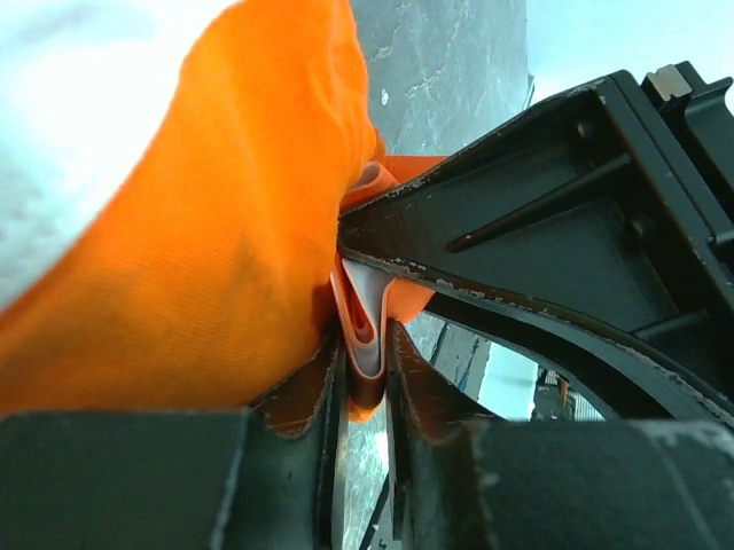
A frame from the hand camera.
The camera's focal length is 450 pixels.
Input: Along the viewing direction, how far away is the point at (x=367, y=190)?
A: 5.4 inches
B: 9.7 inches
C: 17.3 inches
Output: A
Input: Distance between the point at (x=432, y=415) and the point at (x=601, y=156) please
A: 3.3 inches
B: 5.1 inches
C: 2.1 inches
D: 7.8 inches
Output: A
Input: For this image, is the camera closer to the point at (x=634, y=400) or not, when compared with the point at (x=319, y=399)?
A: Yes
B: No
Output: B
Input: What's the camera depth reading for the point at (x=314, y=359)?
A: 2.2 inches
B: 4.3 inches
Output: B
Input: How much farther from the viewer is the point at (x=601, y=156) than the point at (x=432, y=415)?
A: 1.0 inches
B: 2.4 inches
C: 1.6 inches
D: 3.7 inches
Output: C
